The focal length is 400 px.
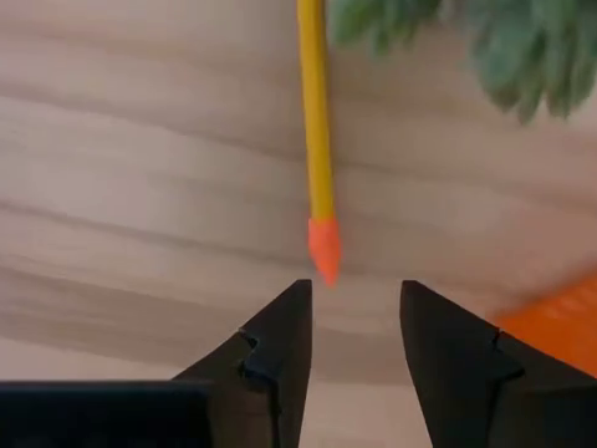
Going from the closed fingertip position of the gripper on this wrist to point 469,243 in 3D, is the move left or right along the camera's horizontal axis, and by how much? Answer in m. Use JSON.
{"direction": "right", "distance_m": 0.047}

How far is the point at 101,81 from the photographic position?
13.9cm

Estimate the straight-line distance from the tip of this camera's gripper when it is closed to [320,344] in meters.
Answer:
0.056

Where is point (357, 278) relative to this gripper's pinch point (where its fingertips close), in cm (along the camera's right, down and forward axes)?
(0.5, 0.1, 4.2)

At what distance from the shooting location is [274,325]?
0.253 feet

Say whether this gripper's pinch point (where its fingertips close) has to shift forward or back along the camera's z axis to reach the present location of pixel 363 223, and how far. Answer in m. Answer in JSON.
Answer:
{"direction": "forward", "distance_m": 0.038}

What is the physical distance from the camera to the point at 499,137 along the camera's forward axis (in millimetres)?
139

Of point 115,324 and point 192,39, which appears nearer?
point 192,39

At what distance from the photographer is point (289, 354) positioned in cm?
6.8

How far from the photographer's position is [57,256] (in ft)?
0.498

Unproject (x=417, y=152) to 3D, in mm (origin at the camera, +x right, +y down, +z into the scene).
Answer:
(42, -25, 140)

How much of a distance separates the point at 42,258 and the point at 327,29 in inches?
5.11

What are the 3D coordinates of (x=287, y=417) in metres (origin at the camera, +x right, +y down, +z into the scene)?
(-0.002, 0.034, 0.070)

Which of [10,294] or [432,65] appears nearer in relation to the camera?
[432,65]

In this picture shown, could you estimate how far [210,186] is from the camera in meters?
0.145

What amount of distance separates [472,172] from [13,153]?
0.161m

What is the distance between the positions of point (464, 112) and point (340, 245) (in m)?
0.064

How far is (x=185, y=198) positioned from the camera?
0.146 meters

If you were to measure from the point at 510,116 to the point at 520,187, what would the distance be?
0.084 feet

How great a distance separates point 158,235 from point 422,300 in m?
0.099

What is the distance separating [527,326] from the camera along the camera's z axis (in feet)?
0.459

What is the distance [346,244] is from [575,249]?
0.286 feet

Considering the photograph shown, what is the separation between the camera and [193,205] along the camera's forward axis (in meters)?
0.147

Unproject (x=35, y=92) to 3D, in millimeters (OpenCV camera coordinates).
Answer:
(-88, -44, 141)
